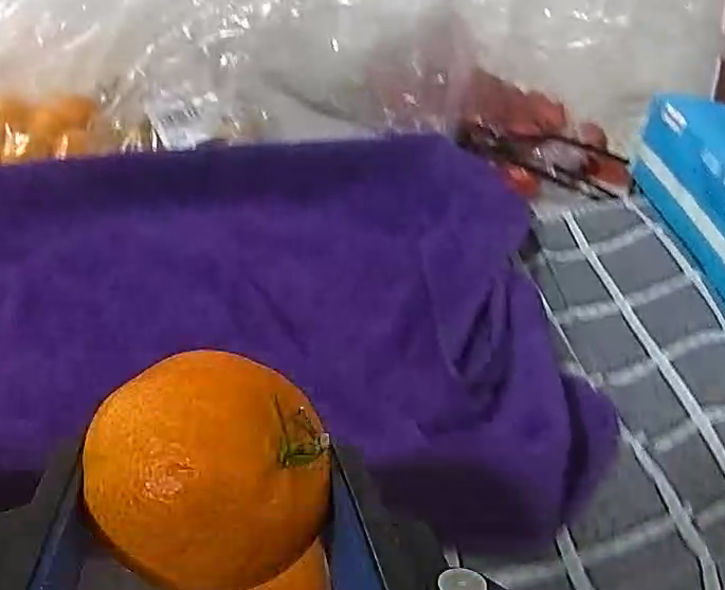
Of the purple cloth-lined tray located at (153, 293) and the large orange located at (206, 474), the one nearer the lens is the large orange.
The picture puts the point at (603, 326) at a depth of 28.7cm.
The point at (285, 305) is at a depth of 28.6cm.
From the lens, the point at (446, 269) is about 29.2cm away.
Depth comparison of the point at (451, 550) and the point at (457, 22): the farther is the point at (457, 22).
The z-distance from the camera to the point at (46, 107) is 37.3cm.
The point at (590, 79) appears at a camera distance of 41.7cm.
